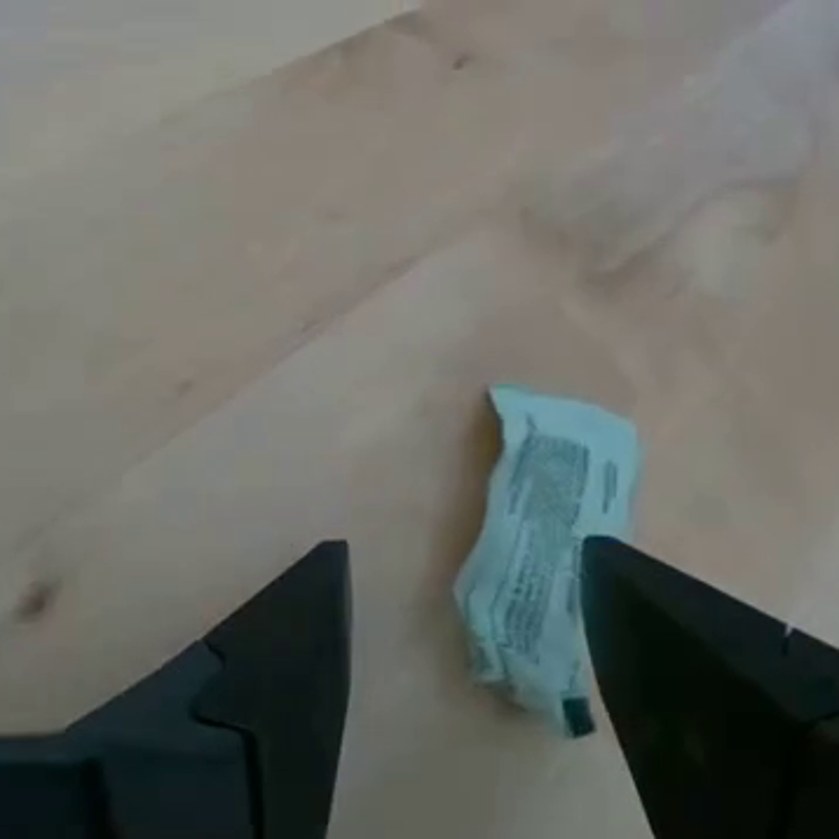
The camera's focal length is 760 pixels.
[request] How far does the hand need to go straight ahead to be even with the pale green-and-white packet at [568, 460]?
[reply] approximately 28 millimetres
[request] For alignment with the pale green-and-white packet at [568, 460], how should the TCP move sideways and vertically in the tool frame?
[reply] right: 21 millimetres, then up: 5 millimetres
